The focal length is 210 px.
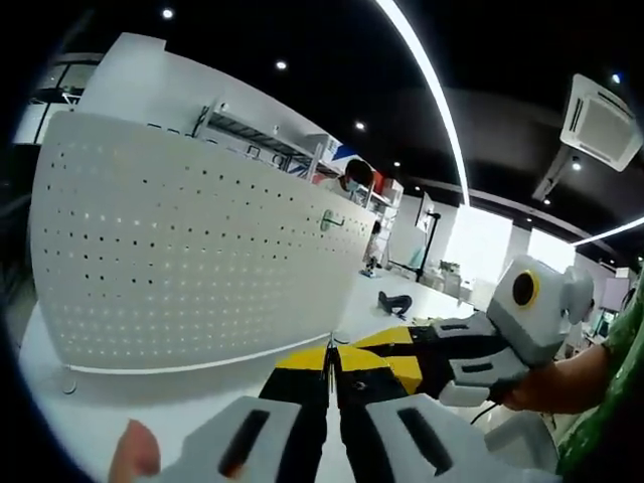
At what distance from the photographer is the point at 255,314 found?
0.366m

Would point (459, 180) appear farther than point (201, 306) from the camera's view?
Yes

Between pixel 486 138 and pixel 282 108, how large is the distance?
3.072 meters

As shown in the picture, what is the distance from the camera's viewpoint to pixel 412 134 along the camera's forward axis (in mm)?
3133

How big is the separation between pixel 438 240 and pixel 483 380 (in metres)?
5.706

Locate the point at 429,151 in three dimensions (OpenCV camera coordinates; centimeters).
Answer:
(195.6, -186.6, 351.4)

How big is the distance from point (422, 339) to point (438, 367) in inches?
1.05

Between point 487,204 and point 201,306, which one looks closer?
point 201,306

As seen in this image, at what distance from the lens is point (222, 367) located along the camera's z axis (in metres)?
0.323

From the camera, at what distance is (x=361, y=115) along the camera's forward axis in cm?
301.5

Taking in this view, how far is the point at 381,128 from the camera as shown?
3.276 meters

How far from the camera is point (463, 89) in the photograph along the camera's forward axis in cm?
151.4

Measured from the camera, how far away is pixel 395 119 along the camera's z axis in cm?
282.3

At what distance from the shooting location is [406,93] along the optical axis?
2.075 m

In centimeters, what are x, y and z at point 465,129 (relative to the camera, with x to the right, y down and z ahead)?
(200.8, -173.3, 229.0)

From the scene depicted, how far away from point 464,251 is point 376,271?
4.036 meters

